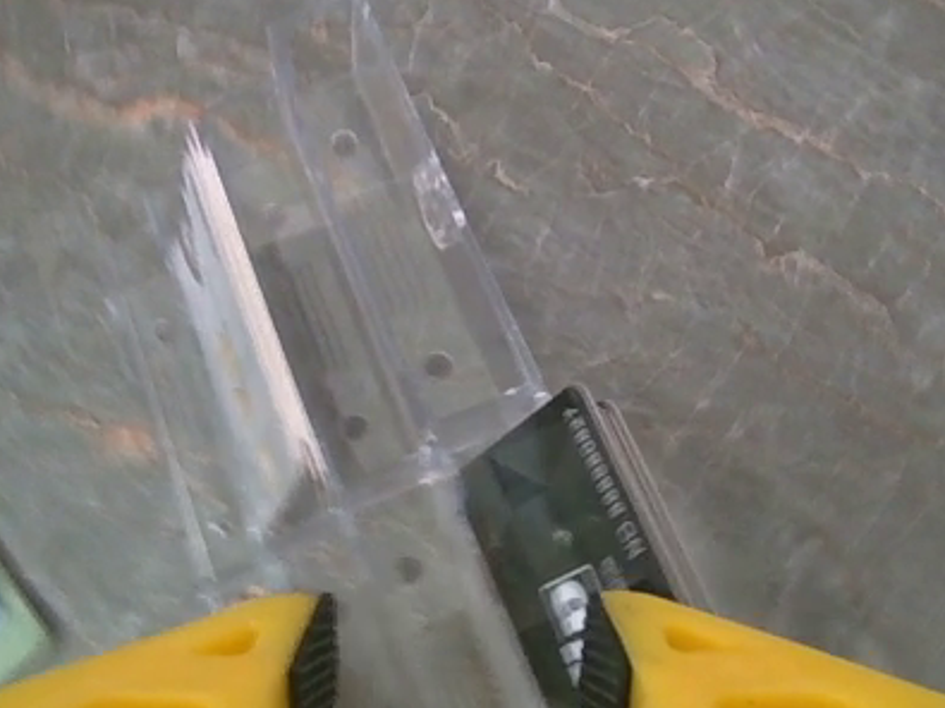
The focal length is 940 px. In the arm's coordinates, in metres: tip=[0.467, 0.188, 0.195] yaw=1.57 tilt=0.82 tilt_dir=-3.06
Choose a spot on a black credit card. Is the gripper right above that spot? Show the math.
Black credit card: at (551, 496)
Where the gripper would land: (498, 640)
Gap right in the picture ≈ 0.011 m
Gap up in the picture ≈ 0.024 m
Picture right, in the arm's axes = (cos(yaw), sin(yaw)) = (cos(1.57), sin(1.57)) = (0.001, 1.000)
Picture up, in the arm's axes = (-sin(yaw), cos(yaw)) = (-1.000, 0.001)
Move = gap right * picture right + gap up * picture up = 0.011 * (0.001, 1.000) + 0.024 * (-1.000, 0.001) = (-0.024, 0.011) m
New position = tip + move = (0.467, 0.188) + (-0.024, 0.011) = (0.443, 0.199) m
Length of the move = sqrt((-0.024)^2 + 0.011^2) = 0.026 m
Lined up (within 0.02 m)? 0.026 >= 0.02, so no
